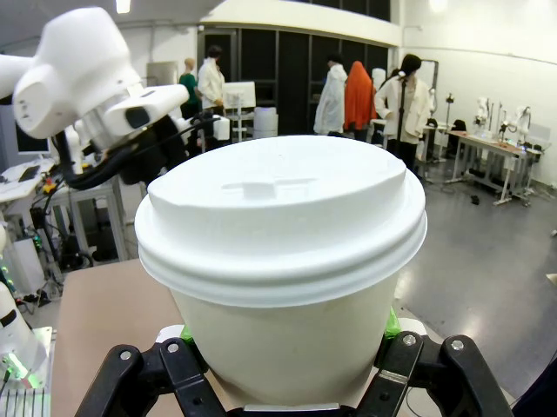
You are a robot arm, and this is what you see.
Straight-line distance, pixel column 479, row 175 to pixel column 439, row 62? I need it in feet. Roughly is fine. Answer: 9 ft
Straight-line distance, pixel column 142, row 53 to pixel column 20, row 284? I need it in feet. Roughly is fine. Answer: 16 ft
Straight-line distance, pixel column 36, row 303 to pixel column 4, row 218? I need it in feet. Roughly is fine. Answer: 2 ft
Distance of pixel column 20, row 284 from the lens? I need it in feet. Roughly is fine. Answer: 6 ft
